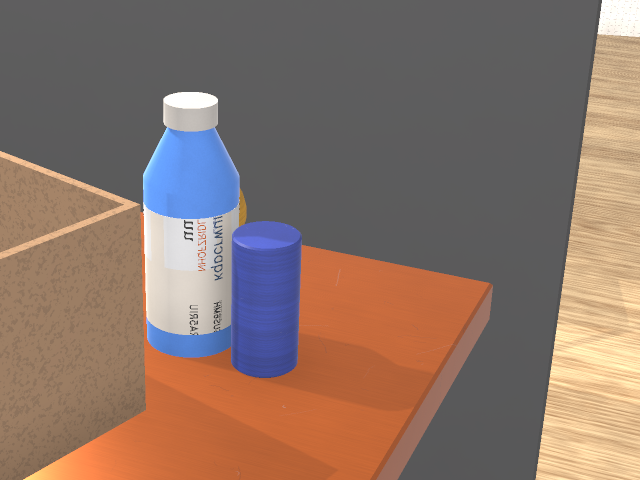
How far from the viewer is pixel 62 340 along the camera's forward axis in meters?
0.568

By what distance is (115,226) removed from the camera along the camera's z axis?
0.574 m

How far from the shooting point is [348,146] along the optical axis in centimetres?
106.7

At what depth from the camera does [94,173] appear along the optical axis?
1.185 meters

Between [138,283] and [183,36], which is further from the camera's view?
[183,36]

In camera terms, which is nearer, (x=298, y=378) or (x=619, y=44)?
(x=298, y=378)

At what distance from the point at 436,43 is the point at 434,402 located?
0.410 m

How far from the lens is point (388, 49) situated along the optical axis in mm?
1018

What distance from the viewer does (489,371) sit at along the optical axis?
3.612 ft

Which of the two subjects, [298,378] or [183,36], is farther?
[183,36]

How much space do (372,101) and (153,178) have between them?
0.424 meters

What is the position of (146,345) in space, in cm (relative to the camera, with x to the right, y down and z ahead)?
(-10.2, 6.2, 69.6)

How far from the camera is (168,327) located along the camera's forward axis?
68.0cm

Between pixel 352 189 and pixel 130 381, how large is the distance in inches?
19.61

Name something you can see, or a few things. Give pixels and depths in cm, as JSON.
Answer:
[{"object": "cylinder", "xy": [265, 298], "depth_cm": 64.6}]

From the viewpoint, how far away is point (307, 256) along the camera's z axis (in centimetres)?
81.6

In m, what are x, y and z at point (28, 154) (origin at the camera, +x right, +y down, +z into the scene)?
(-0.298, -0.088, 1.207)

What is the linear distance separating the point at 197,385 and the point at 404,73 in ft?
1.476
